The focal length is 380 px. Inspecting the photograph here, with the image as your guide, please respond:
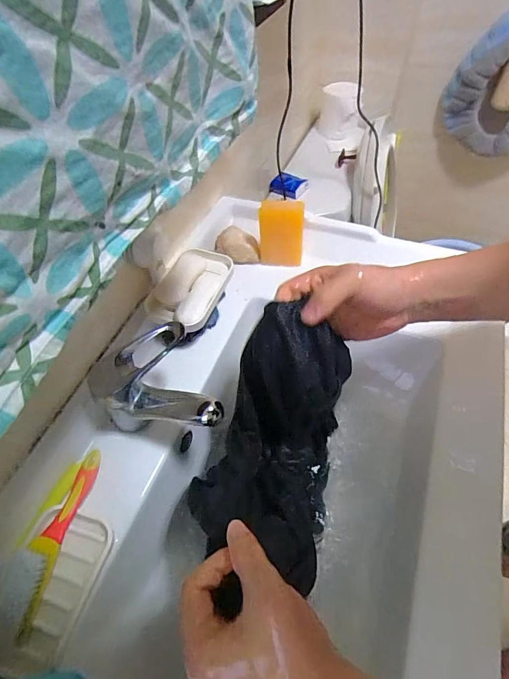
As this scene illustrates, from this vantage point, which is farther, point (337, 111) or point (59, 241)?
point (337, 111)

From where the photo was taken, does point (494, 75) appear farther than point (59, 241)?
Yes

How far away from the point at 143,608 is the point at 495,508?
405mm

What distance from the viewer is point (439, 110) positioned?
117.1 centimetres

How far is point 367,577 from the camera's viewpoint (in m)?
0.442

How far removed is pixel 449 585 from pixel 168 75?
0.507 m

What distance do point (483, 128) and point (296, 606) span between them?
4.312 feet

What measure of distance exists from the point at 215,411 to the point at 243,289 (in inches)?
10.45

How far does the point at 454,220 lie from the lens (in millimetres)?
1384

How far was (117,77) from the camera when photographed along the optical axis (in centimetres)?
16.7

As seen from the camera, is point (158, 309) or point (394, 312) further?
point (158, 309)

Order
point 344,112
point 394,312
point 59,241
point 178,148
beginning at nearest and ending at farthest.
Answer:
point 59,241 < point 178,148 < point 394,312 < point 344,112

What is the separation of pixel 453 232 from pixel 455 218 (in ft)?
0.179

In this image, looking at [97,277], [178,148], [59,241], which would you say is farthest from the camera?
[178,148]

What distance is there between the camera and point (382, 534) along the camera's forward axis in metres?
0.465

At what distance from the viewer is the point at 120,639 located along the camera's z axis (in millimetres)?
379

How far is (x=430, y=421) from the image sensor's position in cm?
51.0

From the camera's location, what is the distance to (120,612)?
1.325ft

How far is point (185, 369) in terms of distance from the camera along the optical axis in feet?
1.687

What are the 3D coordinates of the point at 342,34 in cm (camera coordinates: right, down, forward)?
(24.8, -86.2, 108.0)

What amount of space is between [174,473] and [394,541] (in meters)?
0.279

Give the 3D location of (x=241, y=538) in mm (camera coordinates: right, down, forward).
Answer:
(-9, 143, 273)

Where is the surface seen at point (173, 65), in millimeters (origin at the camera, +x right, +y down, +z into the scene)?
(-42, -143, 199)
